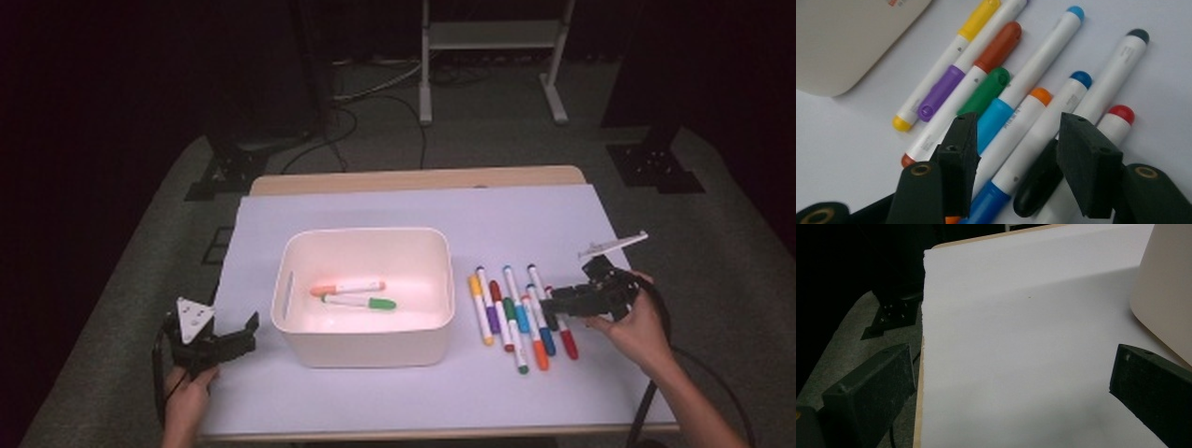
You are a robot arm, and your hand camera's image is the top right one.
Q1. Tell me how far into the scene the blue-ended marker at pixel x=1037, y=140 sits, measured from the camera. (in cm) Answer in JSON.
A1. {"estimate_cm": 14}

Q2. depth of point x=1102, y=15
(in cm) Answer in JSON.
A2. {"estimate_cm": 17}

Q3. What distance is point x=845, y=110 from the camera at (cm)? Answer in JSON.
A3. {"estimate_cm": 22}

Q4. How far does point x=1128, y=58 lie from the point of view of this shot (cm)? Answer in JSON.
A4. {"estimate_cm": 14}

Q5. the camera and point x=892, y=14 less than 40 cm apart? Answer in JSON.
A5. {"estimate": true}

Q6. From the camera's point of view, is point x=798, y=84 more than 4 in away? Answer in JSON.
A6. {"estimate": true}

